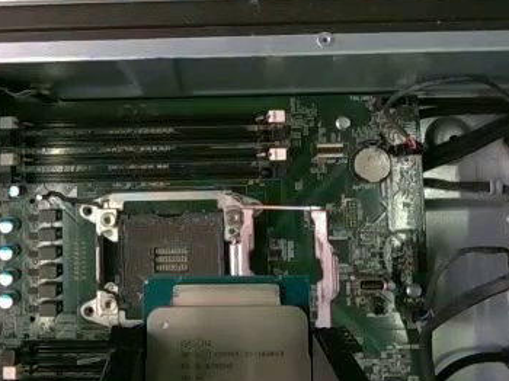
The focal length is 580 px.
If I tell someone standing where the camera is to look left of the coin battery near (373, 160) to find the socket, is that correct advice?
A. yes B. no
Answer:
A.
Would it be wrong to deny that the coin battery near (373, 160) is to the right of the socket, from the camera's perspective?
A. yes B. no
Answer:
A.
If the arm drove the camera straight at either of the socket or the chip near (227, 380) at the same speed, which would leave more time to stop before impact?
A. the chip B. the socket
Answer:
B.
